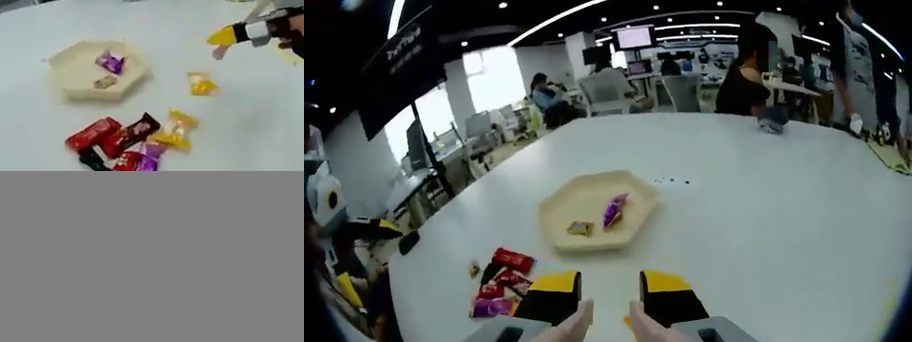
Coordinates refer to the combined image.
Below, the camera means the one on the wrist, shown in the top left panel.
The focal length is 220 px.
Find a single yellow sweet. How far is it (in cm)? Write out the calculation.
Location: (201, 84)
Edge pixels: (189, 83), (215, 83)
Apparent span = 215 − 189 = 26 px
Physical span ≈ 5.2 cm
Depth = focal length × physical span ÷ apparent span = 220 × 5.2 ÷ 26 = 44.0 cm
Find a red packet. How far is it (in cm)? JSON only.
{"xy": [92, 134], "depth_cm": 30.2}
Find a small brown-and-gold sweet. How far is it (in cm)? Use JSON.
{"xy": [104, 81], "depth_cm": 41.4}
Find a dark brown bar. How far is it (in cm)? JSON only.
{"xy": [134, 130], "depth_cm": 31.6}
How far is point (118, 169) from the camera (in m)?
0.26
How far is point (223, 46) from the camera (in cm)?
33.0
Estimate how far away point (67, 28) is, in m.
0.65
